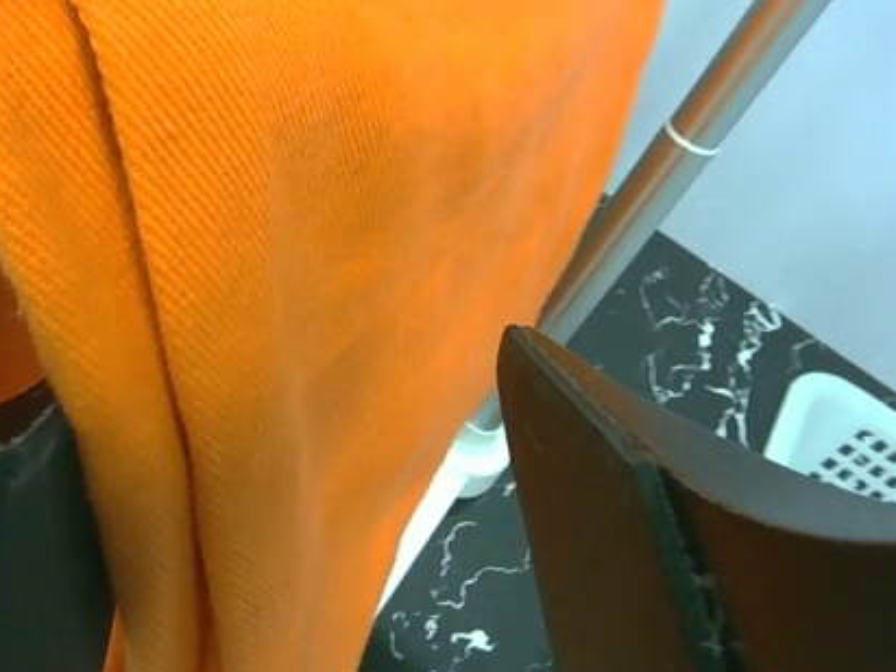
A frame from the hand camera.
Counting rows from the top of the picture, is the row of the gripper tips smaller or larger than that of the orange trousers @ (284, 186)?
Larger.
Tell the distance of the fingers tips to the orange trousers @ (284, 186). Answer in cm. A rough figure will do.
5 centimetres.
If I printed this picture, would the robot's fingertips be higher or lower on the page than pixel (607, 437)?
Higher.
